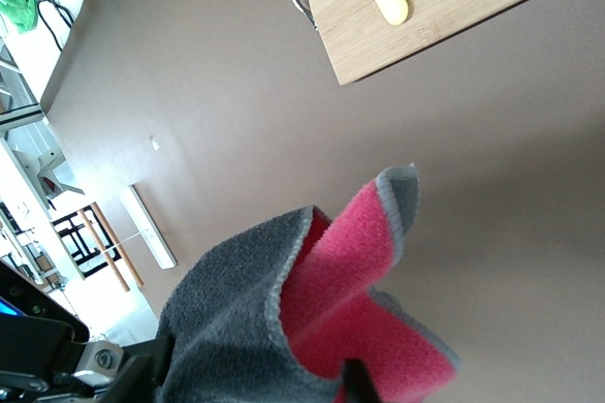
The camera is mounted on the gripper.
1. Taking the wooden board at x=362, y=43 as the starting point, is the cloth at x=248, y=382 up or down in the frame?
down
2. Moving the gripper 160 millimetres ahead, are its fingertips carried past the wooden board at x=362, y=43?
no
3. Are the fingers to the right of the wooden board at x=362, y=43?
no
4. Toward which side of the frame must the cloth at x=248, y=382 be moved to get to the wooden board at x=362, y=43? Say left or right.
right
